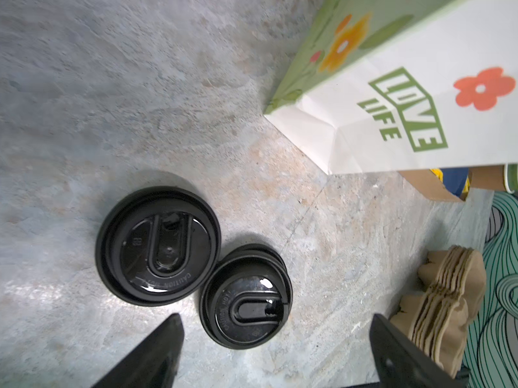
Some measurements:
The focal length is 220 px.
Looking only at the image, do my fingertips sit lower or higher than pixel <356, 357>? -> Higher.
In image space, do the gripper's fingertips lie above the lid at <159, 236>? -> No.
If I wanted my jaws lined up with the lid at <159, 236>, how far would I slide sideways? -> Left: 8.4 cm.
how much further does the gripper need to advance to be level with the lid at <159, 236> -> 7.2 cm.
